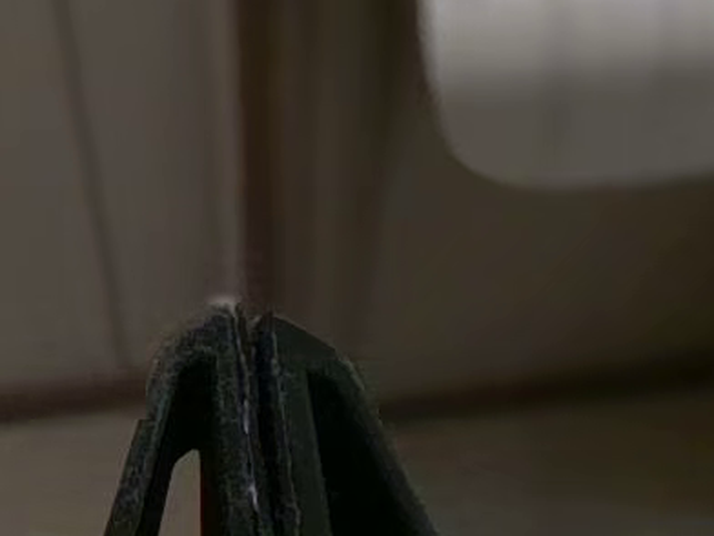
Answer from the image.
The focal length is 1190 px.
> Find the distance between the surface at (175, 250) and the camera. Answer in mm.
1014
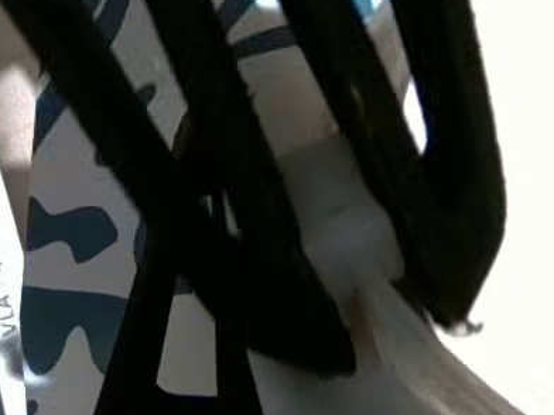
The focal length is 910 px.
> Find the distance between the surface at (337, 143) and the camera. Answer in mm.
64
